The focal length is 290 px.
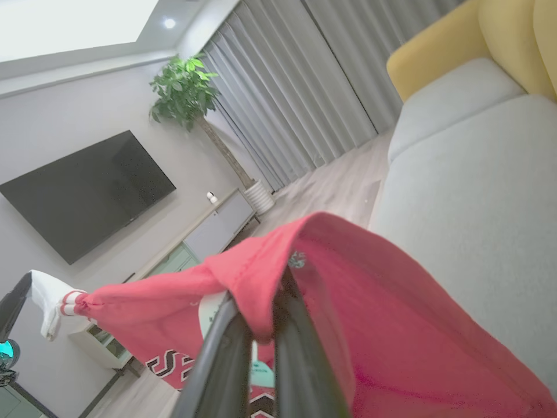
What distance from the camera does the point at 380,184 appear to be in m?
2.12

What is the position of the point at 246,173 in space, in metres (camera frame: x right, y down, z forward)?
(-0.414, -0.449, 3.640)

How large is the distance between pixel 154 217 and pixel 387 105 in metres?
2.77

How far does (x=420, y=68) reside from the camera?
2.26 meters

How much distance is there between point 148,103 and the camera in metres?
3.18

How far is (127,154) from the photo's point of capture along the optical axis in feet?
8.77

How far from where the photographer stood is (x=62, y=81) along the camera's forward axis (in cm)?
252.3

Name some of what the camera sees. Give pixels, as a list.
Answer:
- jersey (353, 314)

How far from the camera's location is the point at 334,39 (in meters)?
3.20

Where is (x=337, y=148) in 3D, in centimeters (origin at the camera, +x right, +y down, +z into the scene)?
(74.6, -76.5, 375.7)

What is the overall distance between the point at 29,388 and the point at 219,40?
155.13 inches

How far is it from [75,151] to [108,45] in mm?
1209

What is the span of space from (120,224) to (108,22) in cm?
179.6

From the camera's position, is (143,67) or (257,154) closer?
(143,67)

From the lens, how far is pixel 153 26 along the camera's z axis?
310.4 cm

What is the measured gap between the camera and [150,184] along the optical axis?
2736 millimetres

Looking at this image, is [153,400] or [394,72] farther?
[394,72]

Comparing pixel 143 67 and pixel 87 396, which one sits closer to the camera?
pixel 87 396
